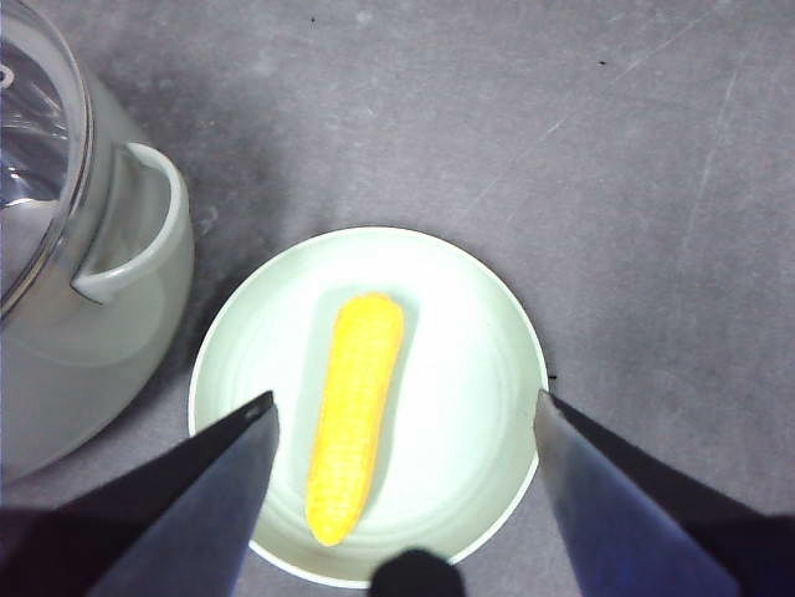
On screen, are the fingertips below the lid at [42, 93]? Yes.
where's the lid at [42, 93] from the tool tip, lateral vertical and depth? Left 19.8 centimetres / up 6.5 centimetres / forward 20.9 centimetres.
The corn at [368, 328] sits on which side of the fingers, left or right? Left.
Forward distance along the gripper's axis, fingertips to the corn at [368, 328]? 17.0 centimetres.
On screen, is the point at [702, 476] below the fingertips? Yes.
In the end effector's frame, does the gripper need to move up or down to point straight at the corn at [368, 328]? Down.
